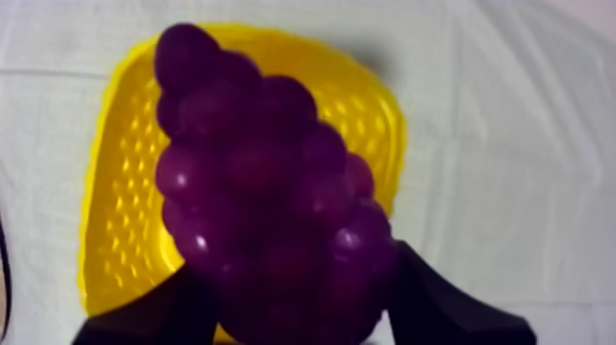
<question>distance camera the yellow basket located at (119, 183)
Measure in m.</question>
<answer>0.20 m</answer>
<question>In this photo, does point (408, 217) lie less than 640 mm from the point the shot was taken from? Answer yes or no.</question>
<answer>yes</answer>
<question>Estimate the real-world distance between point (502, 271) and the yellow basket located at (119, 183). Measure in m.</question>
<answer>0.36 m</answer>
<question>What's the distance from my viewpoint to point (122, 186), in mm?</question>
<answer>201 mm</answer>
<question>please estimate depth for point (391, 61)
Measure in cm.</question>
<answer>30 cm</answer>
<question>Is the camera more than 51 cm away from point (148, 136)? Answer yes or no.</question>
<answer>no</answer>
